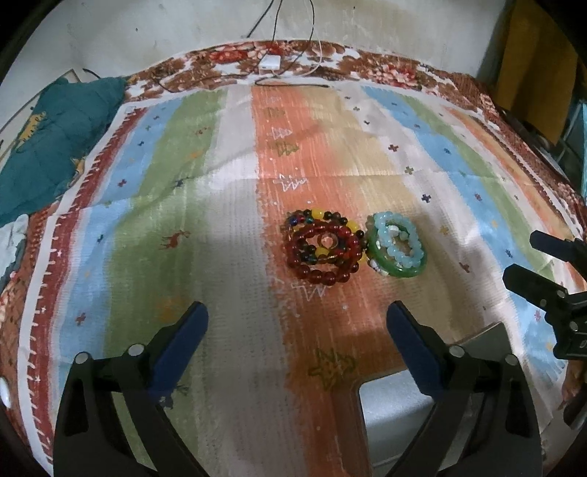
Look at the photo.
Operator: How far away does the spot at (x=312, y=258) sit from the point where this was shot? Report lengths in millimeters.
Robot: 221 millimeters
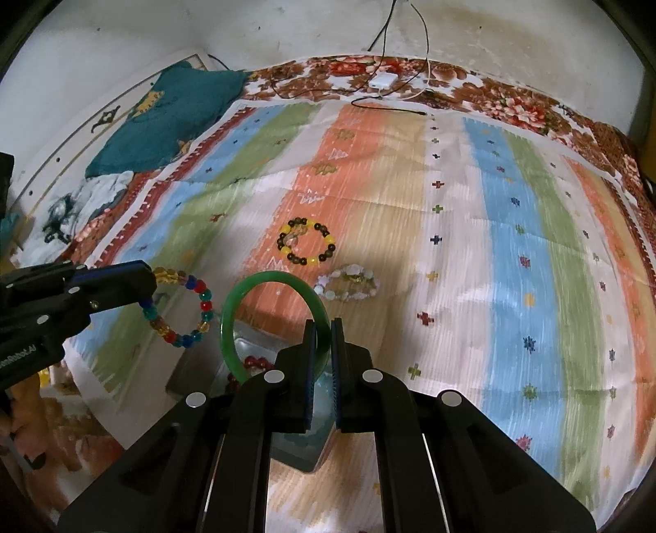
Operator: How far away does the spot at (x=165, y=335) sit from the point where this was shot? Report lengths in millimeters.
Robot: 126 millimeters
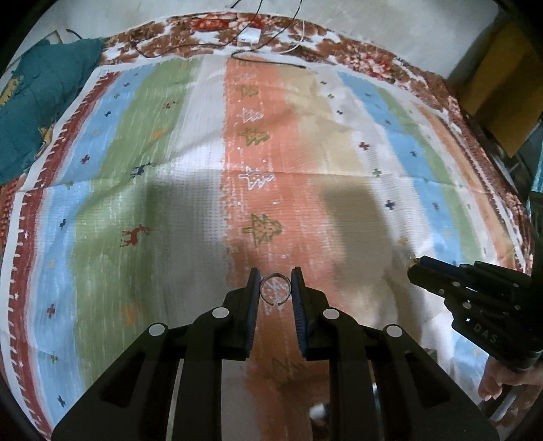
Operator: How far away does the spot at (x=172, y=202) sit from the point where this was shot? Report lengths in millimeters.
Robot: 212 millimeters
